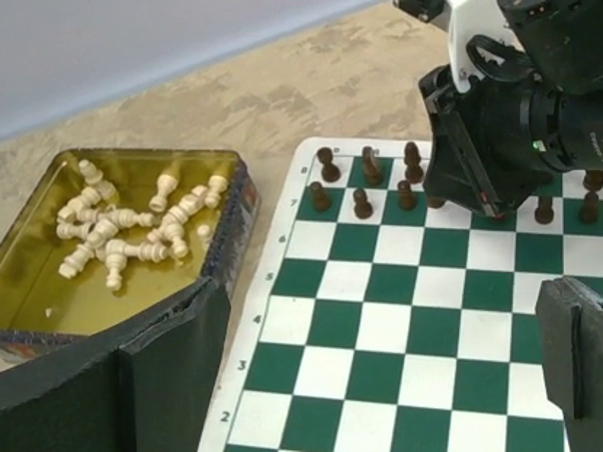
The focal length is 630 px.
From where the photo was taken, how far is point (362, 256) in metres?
0.501

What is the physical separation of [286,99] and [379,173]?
15.2 centimetres

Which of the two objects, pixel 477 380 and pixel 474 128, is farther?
pixel 477 380

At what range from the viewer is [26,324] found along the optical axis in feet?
1.748

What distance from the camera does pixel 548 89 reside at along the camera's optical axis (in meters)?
0.316

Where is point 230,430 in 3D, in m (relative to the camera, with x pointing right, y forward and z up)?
(-0.045, 0.448, -0.138)

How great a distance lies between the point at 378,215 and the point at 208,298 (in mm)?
392

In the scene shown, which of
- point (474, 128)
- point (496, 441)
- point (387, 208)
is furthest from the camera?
point (387, 208)

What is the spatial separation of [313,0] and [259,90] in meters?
0.146

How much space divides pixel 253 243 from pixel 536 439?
0.887ft

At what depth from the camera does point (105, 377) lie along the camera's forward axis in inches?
3.82

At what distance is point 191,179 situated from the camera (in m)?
0.573

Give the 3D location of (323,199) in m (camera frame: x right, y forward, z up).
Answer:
(0.020, 0.534, 0.022)

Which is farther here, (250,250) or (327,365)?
(250,250)

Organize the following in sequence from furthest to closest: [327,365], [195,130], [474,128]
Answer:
[195,130] > [327,365] > [474,128]

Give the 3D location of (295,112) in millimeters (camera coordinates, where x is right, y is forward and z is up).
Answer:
(-4, 620, 111)

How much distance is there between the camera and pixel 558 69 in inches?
10.56

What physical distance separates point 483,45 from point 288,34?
41.9cm

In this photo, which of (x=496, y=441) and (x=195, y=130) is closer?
(x=496, y=441)

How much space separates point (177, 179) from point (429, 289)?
0.807 ft

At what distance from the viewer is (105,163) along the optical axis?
22.93 inches

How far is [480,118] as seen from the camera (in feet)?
1.161

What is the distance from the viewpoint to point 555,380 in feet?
0.442
